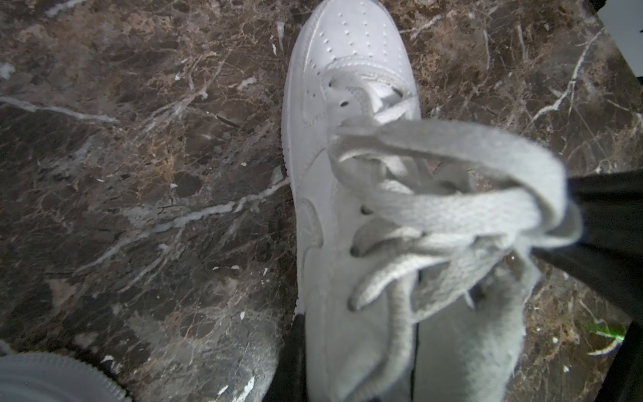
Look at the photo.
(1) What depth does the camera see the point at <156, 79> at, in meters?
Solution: Around 0.152 m.
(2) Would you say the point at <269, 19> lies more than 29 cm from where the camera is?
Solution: No.
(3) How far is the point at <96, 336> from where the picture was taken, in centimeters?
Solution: I'd say 12.9 cm.
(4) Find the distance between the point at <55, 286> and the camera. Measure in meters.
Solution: 0.127 m from the camera.
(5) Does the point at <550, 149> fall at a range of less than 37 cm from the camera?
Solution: Yes.
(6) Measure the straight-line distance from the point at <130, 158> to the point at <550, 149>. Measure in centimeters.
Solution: Around 38.2 cm, point to point.
